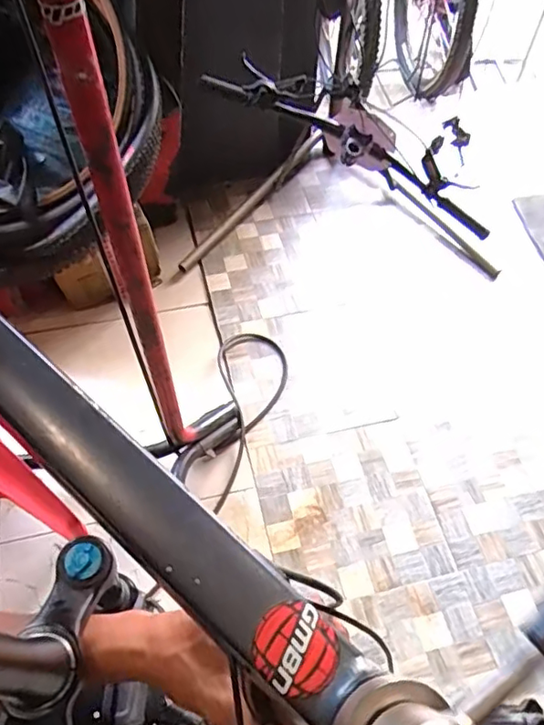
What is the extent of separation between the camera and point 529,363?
1.603 metres

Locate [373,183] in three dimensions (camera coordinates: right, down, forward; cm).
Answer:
(33.5, -58.8, 191.4)

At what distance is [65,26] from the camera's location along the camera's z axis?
1.663 feet

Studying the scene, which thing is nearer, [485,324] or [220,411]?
[220,411]

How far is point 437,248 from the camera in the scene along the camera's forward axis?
181.8cm

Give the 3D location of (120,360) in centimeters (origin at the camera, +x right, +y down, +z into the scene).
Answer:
(-43.8, -0.7, 168.6)

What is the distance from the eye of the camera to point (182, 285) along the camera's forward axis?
5.630ft

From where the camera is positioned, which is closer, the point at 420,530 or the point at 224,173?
the point at 420,530

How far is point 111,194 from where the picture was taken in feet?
2.188

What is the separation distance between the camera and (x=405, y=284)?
1.771 meters

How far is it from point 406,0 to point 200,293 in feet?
4.576

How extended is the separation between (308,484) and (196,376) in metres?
0.441

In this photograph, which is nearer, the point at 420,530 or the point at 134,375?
the point at 420,530

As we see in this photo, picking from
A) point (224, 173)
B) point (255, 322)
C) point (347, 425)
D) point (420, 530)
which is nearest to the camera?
point (420, 530)

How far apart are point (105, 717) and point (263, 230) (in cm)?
151.9

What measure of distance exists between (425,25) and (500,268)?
1.039 metres

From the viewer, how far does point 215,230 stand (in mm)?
1805

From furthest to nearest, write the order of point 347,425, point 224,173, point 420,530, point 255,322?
point 224,173
point 255,322
point 347,425
point 420,530

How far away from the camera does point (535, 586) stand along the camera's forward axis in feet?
4.193

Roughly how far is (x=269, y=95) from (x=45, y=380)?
3.663ft

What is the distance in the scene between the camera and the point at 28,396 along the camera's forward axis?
32.9 centimetres

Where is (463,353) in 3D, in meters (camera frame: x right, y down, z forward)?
(0.532, -0.024, 1.615)

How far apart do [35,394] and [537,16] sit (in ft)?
8.200
